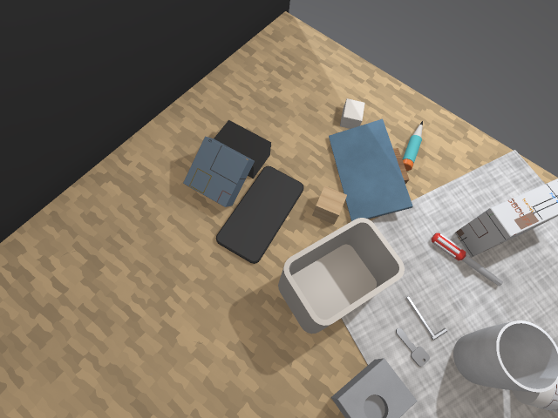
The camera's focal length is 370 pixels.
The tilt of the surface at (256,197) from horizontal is 0°.
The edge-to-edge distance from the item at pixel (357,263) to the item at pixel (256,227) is 0.037 m.
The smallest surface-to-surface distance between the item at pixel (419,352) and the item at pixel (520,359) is 0.032 m.
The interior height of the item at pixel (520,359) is 0.089 m.
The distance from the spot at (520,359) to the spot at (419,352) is 0.111 m.
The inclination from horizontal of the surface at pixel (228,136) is 0°.
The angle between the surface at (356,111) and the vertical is 90°.
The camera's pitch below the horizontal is 65°.
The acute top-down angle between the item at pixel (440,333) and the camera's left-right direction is 62°.
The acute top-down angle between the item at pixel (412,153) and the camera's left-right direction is 66°.
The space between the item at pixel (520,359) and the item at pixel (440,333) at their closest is 0.017 m.
